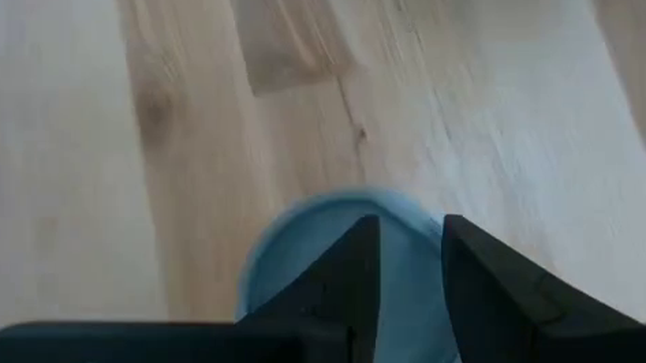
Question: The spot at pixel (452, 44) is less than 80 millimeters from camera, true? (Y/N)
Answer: N

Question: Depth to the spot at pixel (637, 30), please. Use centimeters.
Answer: 15.2 centimeters

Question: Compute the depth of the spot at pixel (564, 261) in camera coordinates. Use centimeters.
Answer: 14.6 centimeters

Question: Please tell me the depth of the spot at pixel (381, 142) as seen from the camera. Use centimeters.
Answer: 16.0 centimeters

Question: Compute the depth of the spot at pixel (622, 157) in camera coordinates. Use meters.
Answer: 0.147 meters

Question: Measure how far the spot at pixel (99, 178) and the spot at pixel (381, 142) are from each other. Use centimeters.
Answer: 10.5 centimeters

